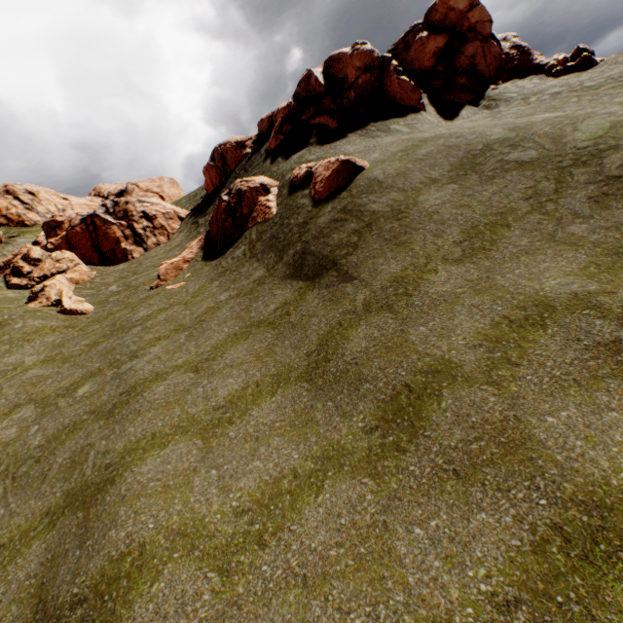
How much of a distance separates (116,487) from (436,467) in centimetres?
713

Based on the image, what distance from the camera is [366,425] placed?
6.73 m

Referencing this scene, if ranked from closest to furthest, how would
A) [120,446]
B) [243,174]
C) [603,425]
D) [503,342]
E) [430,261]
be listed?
[603,425], [503,342], [120,446], [430,261], [243,174]

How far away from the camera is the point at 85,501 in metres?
7.52

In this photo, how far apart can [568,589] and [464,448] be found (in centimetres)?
203

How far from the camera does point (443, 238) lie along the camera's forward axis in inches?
412

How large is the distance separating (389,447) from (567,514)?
272 centimetres

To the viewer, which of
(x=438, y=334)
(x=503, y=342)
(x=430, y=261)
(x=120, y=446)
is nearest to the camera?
(x=503, y=342)

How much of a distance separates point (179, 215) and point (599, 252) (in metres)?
32.7

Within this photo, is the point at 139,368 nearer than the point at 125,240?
Yes

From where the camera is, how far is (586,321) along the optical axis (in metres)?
6.71

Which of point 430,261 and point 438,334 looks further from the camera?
point 430,261

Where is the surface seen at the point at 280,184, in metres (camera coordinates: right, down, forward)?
(-1.87, -7.75, 19.02)

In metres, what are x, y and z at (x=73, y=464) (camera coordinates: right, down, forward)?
(-6.79, 4.37, 8.88)

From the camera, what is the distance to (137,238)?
28375 mm

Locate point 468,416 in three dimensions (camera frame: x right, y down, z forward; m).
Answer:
(3.00, 2.00, 5.95)

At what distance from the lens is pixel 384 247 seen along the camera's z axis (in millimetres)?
11086

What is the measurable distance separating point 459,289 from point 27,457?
14266 mm

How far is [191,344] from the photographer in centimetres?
1216

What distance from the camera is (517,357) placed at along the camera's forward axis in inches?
262

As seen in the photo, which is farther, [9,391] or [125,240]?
[125,240]

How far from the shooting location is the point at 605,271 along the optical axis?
772 centimetres

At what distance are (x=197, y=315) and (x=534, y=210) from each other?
13471 mm
